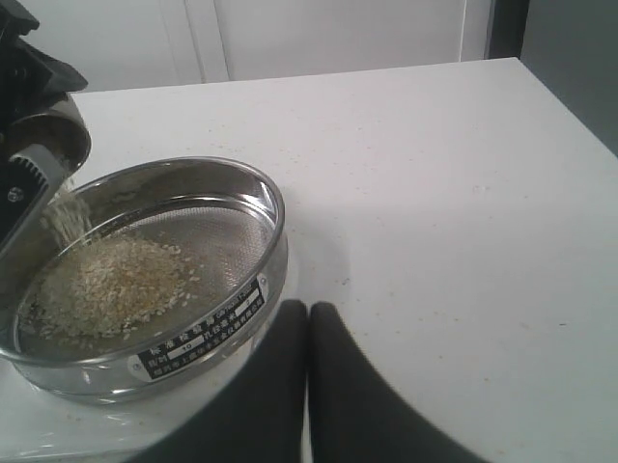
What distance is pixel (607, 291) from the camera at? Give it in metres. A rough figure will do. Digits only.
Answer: 0.32
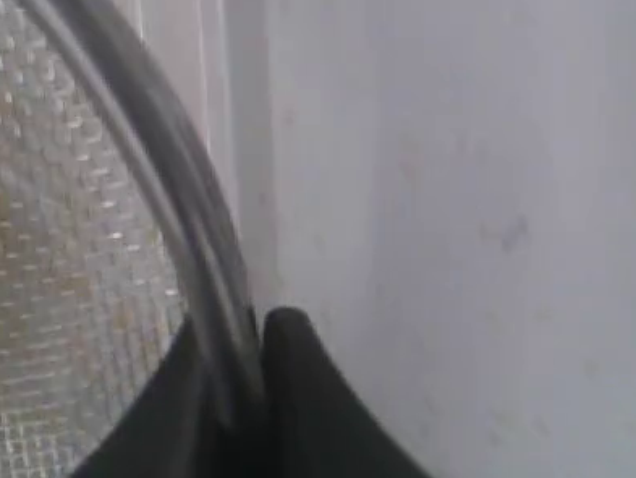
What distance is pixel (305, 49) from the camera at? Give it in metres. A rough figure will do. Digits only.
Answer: 0.18
